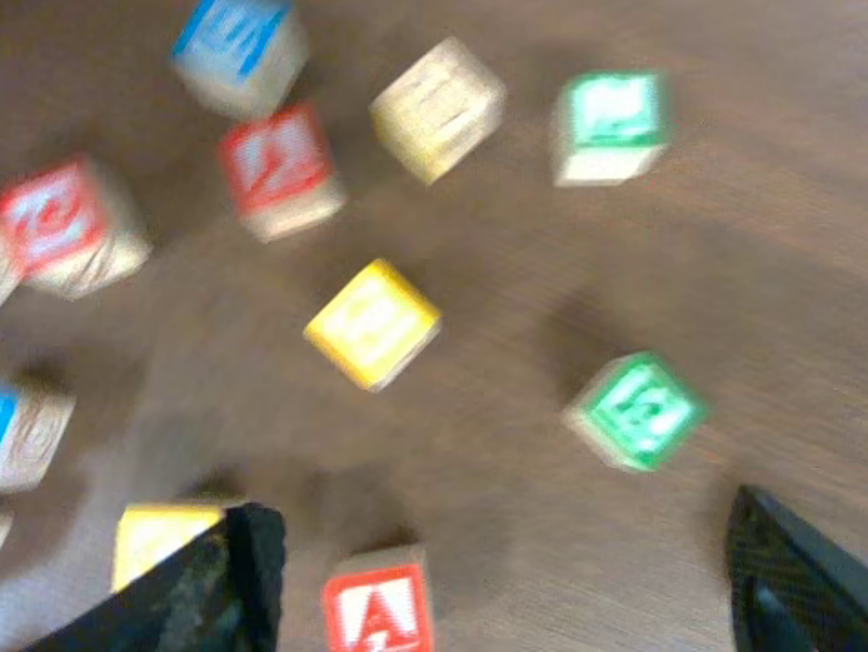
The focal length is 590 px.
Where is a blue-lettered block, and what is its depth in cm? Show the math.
Position in the image: (239, 51)
Edges: (173, 57), (306, 57)
Apparent span = 306 - 173 = 133 px
Physical span: about 5.4 cm
Depth = focal length * physical span / apparent span = 590 * 5.4 / 133 = 24.0 cm
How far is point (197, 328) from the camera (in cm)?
23.7
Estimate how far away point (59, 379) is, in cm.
23.1
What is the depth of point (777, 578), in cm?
7.3
